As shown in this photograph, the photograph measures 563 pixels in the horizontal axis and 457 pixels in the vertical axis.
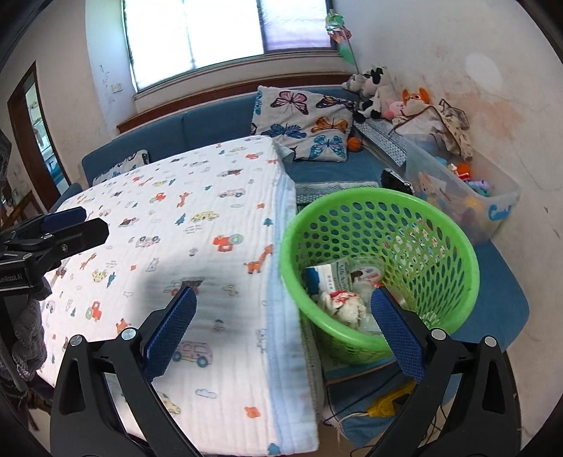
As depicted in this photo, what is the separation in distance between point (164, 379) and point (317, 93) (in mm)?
1450

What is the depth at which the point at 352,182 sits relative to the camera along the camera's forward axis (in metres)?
0.921

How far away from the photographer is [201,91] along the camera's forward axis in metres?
1.501

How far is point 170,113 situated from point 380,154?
154.2 centimetres

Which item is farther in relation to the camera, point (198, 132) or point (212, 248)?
point (198, 132)

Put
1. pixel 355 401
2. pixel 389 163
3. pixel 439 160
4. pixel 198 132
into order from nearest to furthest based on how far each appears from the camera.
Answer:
pixel 355 401
pixel 439 160
pixel 389 163
pixel 198 132

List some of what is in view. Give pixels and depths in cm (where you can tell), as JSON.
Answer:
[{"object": "butterfly pillow", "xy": [306, 127], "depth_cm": 112.0}, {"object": "clear toy bin", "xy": [493, 207]}, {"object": "trash", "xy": [340, 304], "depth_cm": 24.4}]

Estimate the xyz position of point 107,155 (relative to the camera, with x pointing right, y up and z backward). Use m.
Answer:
(-1.350, 0.550, -1.194)

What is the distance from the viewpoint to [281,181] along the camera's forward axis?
40.3 cm

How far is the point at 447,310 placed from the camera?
20.7cm

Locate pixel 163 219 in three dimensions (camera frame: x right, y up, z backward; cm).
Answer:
(-22.4, 1.4, -36.0)

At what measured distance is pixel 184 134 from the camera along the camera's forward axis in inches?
48.16

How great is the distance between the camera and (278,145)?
619 mm

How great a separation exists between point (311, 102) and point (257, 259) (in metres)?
1.142

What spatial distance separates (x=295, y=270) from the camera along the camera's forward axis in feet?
0.814

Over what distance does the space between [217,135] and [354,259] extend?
3.943 ft

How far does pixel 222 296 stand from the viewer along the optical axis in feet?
0.759

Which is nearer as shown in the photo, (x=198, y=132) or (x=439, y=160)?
(x=439, y=160)
